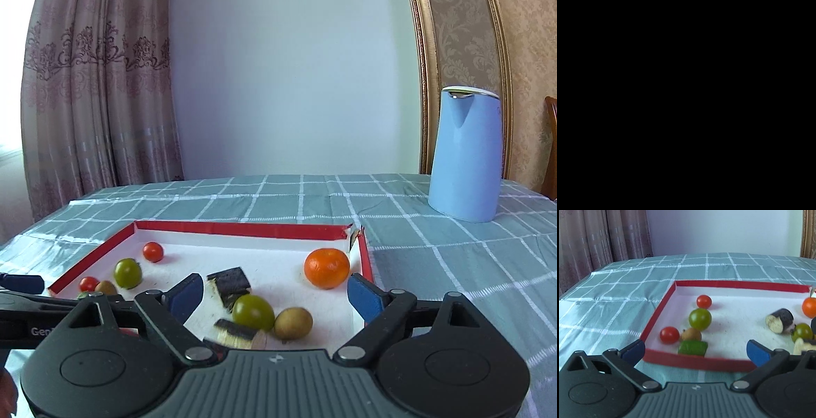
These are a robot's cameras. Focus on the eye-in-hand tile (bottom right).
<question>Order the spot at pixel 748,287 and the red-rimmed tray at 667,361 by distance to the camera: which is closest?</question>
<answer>The red-rimmed tray at 667,361</answer>
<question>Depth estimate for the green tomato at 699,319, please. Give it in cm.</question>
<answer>22.4 cm</answer>
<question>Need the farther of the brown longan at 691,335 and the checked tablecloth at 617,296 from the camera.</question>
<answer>The checked tablecloth</answer>
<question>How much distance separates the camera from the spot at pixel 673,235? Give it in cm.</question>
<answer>115.0 cm</answer>
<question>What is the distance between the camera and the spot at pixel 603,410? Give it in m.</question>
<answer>0.043 m</answer>
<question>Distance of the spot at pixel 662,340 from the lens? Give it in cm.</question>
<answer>21.5 cm</answer>
